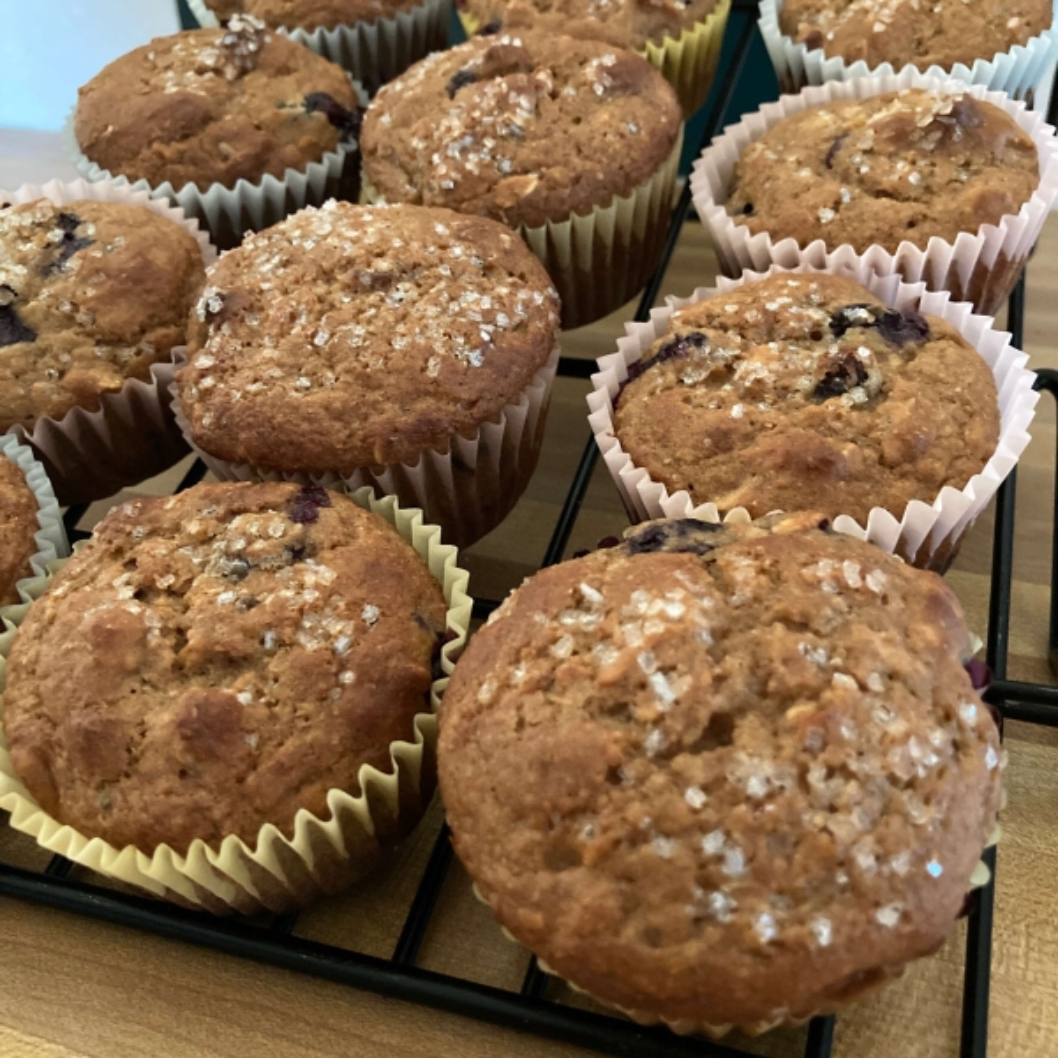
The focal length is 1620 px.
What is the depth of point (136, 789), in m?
0.23
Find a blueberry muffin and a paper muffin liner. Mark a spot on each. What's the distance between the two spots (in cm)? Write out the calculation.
Blueberry muffin: at (725, 769), depth ≈ 20.8 cm
Paper muffin liner: at (884, 526), depth ≈ 25.0 cm
Gap across the image ≈ 4.3 cm
Depth gap = 25.0 − 20.8 = 4.2 cm
Distance = √(gap across the image² + depth gap²) = √(4.3² + 4.2²) = 6.0 cm
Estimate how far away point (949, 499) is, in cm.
25.2
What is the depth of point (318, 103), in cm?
34.5
